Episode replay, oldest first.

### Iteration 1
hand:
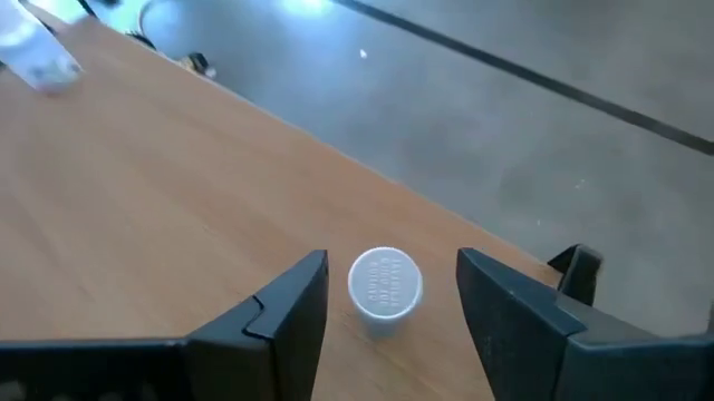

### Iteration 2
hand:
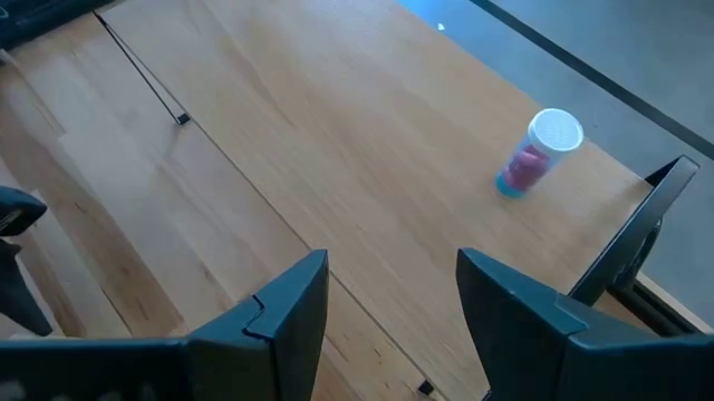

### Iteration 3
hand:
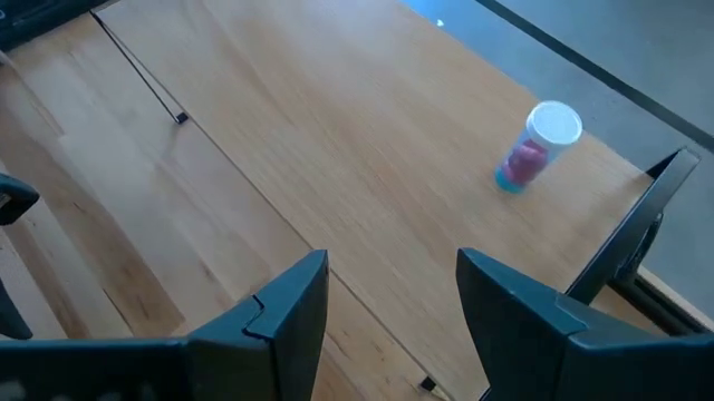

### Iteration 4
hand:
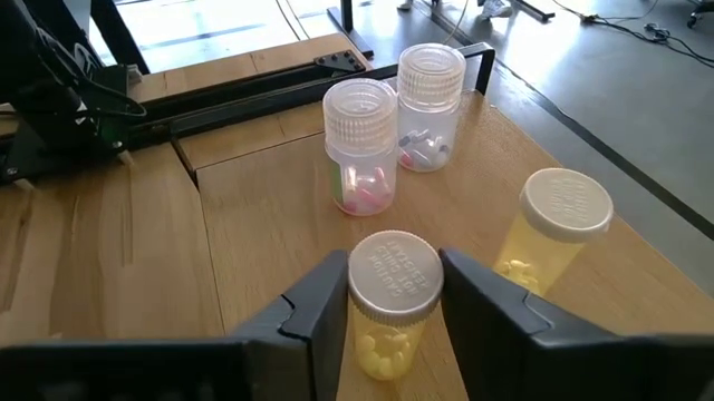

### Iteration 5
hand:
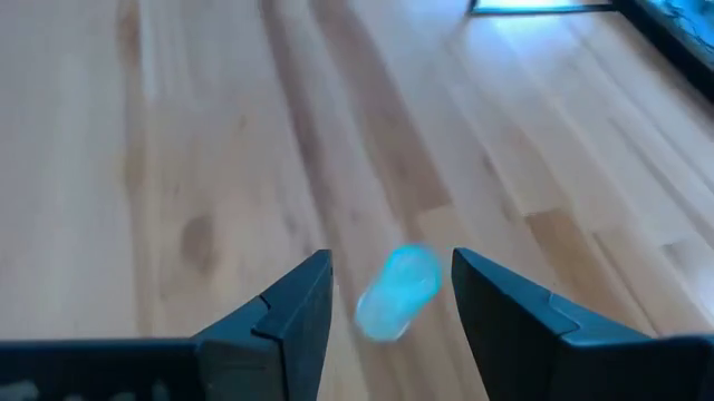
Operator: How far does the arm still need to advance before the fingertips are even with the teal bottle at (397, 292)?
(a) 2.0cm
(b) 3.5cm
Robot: a
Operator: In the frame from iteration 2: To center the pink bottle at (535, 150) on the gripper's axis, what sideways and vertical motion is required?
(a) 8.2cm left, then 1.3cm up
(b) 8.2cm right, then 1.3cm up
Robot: b
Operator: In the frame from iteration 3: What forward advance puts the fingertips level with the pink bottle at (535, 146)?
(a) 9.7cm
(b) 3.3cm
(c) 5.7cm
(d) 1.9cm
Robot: a
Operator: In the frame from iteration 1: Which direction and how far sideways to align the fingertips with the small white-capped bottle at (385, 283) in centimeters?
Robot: 0.3cm left
